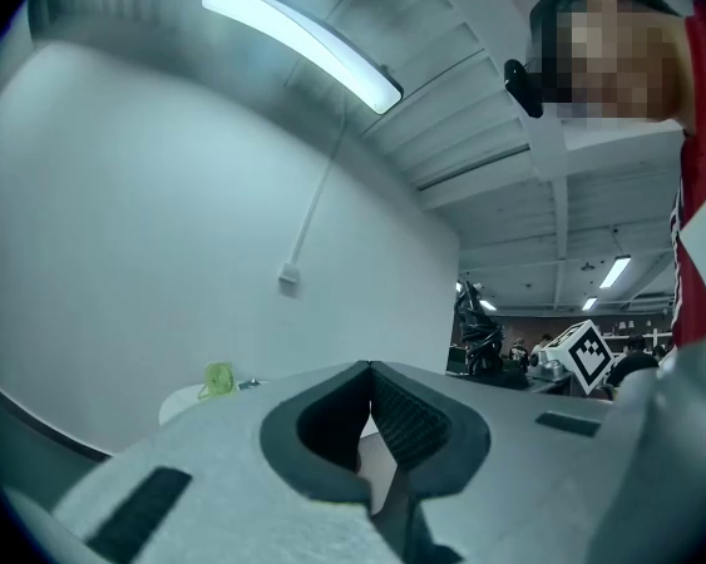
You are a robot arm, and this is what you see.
How far into the scene is the point at (267, 232), counting from the camera? -> 3.2 feet.
From where this photo was taken, how far away is the point at (405, 192)? -> 5.6 feet.
Can you see whether the point at (289, 181) or the point at (424, 161) is farther from the camera? -> The point at (424, 161).
